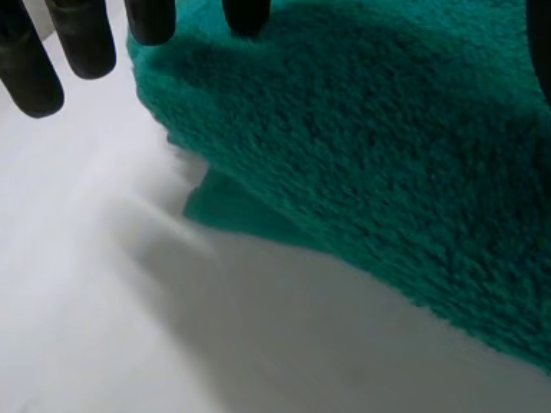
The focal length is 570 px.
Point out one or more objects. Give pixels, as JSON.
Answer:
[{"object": "towel", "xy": [403, 181]}]

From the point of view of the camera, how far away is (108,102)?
0.34 metres

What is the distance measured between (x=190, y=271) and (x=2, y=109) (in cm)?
37.8

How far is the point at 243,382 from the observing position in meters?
0.14

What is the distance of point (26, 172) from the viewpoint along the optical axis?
0.33 m

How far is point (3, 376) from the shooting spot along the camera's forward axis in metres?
0.19

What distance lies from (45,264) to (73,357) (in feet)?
0.22

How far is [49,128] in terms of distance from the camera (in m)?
0.36

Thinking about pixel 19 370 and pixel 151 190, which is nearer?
pixel 19 370

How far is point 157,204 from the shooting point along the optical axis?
222mm

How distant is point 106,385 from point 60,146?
0.657 feet

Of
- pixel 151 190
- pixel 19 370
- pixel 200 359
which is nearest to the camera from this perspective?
pixel 200 359

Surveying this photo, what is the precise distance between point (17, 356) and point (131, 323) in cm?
5.1

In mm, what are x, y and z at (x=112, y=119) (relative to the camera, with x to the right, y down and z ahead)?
(-90, -48, 312)

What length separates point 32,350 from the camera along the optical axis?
0.19m

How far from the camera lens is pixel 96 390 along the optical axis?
163 millimetres

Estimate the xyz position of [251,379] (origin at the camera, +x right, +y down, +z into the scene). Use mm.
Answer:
(-6, 43, 139)

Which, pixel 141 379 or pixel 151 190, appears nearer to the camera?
pixel 141 379
